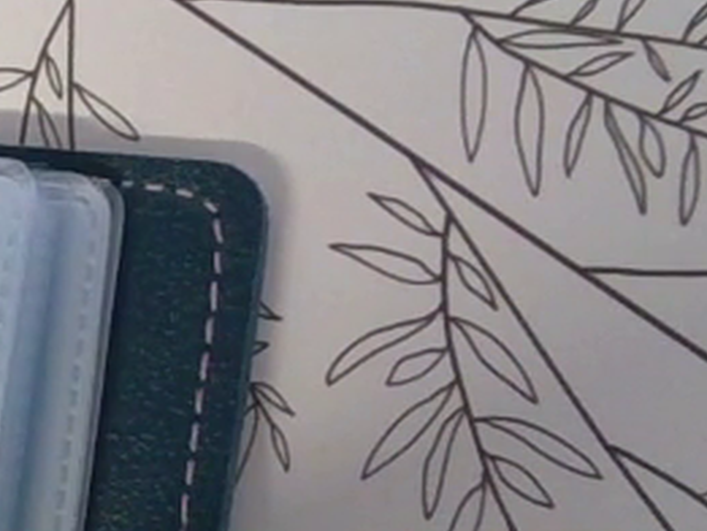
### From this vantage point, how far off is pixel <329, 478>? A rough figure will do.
Its depth is about 10 centimetres.

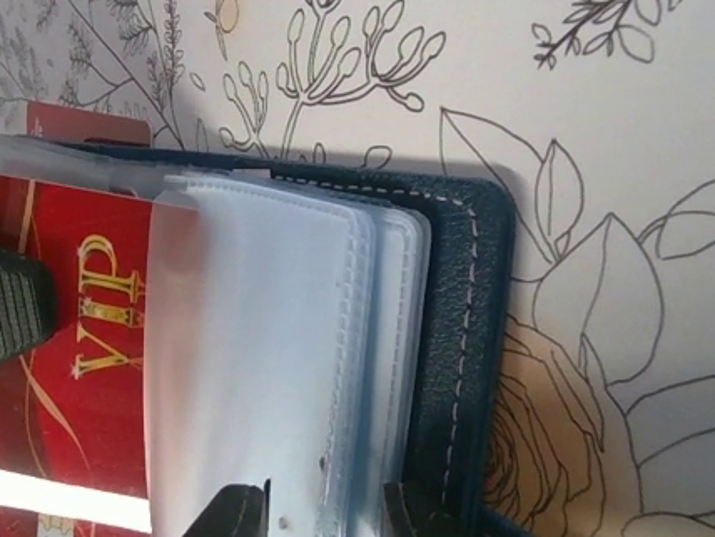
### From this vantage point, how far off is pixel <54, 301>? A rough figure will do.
Its depth is about 13 centimetres.

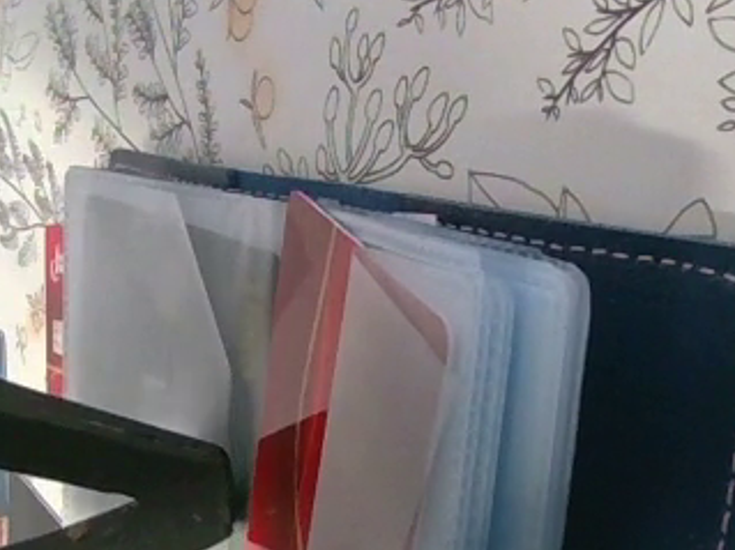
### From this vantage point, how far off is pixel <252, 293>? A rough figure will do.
Its depth is about 16 centimetres.

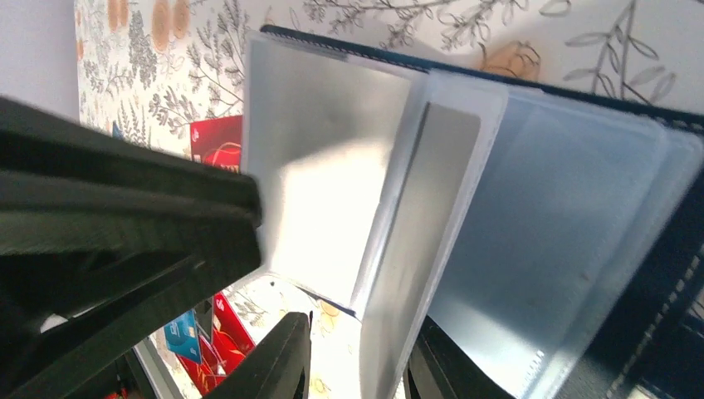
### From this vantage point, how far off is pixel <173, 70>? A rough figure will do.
Its depth is about 27 centimetres.

